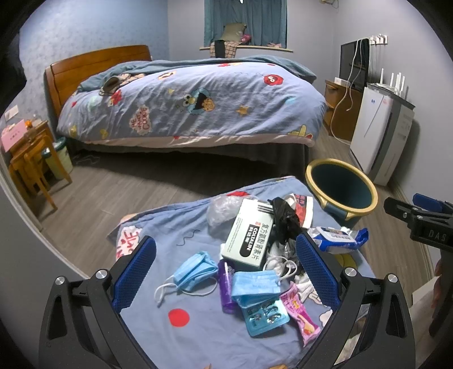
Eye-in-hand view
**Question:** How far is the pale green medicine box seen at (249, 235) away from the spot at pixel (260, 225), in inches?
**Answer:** 1.2 in.

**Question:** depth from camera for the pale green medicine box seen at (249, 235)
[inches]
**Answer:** 12.0 in.

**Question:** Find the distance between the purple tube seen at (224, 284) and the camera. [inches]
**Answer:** 10.3 in.

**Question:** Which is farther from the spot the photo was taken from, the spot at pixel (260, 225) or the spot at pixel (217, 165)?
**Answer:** The spot at pixel (217, 165).

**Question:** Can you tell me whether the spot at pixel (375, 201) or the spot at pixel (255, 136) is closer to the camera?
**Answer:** The spot at pixel (375, 201).

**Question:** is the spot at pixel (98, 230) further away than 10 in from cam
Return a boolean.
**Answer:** True

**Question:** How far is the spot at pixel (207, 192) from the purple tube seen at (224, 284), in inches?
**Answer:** 22.6 in.

